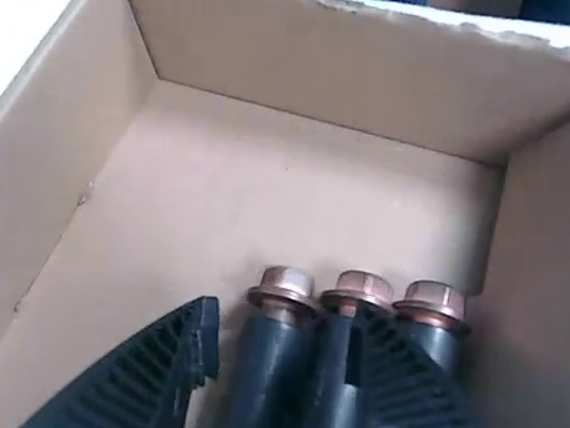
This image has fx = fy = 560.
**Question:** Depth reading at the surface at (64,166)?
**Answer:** About 19 cm.

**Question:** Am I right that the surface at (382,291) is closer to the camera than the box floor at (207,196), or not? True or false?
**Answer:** True.

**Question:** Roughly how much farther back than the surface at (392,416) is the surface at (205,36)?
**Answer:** About 11 cm.

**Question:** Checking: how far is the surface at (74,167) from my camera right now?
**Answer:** About 19 cm.

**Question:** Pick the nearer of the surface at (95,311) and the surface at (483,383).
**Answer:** The surface at (483,383).

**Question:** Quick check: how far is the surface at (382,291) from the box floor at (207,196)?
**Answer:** About 7 cm.

